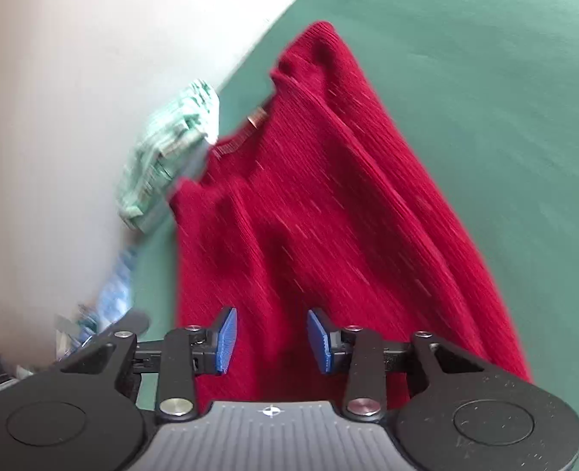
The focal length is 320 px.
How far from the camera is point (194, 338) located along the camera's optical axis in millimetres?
93

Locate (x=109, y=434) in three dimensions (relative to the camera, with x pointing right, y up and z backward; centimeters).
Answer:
(-3.1, -3.5, -4.2)

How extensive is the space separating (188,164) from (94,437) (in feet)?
1.417

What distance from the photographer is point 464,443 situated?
1.65 inches

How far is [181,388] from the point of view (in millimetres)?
62

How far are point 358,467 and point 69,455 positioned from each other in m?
0.049

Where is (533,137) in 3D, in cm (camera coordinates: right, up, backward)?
(17.4, 6.9, -16.7)

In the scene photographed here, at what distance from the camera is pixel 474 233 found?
18.9 cm

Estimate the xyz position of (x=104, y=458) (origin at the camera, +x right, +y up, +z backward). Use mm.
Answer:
(-30, -37, -36)

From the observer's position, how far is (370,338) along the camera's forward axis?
3.64 inches

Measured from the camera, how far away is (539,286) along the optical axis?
144mm

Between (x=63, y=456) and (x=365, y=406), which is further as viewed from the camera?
(x=365, y=406)

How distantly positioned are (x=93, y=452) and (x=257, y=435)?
0.099 feet

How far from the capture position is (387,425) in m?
0.053

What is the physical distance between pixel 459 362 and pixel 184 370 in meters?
0.073

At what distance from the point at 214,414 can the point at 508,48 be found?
316 mm

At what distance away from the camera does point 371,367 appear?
0.242 ft

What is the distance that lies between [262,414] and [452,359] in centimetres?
5.5

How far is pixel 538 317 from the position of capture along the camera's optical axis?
0.457 feet
